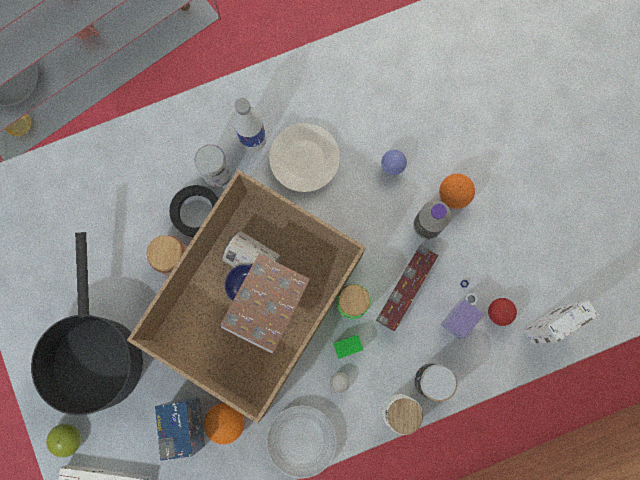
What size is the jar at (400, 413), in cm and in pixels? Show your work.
Physical size ≈ 8.1 cm
Endpoints: (383, 405), (420, 423)
Size in the image = √((420 - 383)² + (423 - 405)²) = 41 px
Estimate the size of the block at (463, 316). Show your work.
Physical size ≈ 7.1 cm
Endpoints: (451, 333), (472, 306)
Size in the image = √((472 - 451)² + (333 - 306)²) = 34 px
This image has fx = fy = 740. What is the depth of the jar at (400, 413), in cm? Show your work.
Depth = focal length · physical size / size in the image = 740 · 8.1 / 41 = 146.2 cm
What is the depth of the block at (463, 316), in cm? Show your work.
Depth = focal length · physical size / size in the image = 740 · 7.1 / 34 = 154.5 cm
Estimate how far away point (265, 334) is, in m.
1.459
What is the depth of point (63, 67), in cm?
231.9
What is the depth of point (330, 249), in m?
1.623
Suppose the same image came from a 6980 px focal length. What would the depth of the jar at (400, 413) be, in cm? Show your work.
Depth = focal length · physical size / size in the image = 6980 · 8.1 / 41 = 1379.0 cm
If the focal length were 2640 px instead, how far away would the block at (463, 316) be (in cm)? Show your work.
Depth = focal length · physical size / size in the image = 2640 · 7.1 / 34 = 551.3 cm
